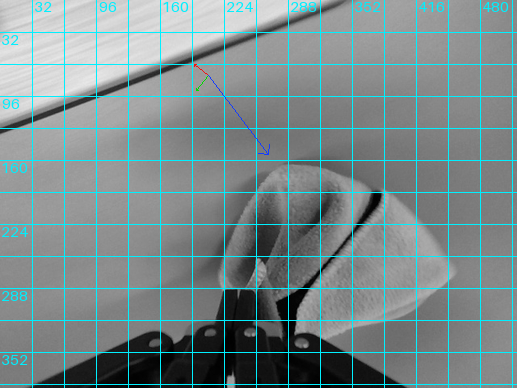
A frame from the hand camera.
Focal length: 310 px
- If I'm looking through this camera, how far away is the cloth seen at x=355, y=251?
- Roughly 176 mm.
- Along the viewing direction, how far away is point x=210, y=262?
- Roughly 207 mm.
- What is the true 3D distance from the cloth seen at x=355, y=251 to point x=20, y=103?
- Roughly 191 mm.
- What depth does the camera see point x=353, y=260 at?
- Roughly 176 mm.
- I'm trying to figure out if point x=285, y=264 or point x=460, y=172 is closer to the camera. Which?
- Point x=285, y=264.
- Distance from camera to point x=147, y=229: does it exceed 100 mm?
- Yes.
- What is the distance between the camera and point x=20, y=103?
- Roughly 154 mm.
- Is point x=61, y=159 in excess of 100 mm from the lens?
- Yes.
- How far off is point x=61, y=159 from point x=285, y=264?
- Roughly 138 mm.
